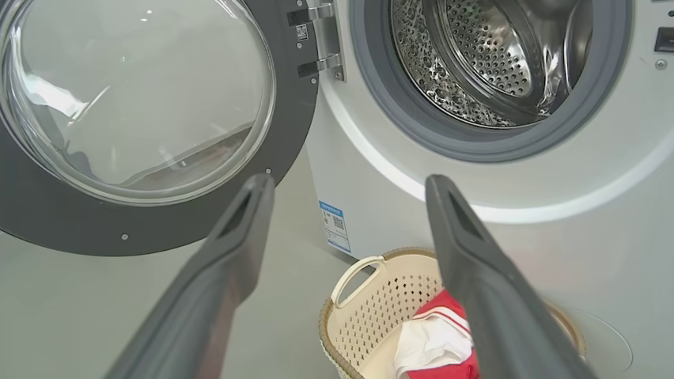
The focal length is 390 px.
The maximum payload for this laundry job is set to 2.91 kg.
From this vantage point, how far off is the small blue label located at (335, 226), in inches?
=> 28.4
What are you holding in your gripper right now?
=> Nothing, it's empty.
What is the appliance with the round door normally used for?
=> It is normally used for washing clothes.
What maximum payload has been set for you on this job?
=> The maximum payload is set to 2.91 kg.
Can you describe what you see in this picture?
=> Your open gripper is in front of a white front-loading washing machine with its round door open, and below it is a cream basket holding red and white fabric.
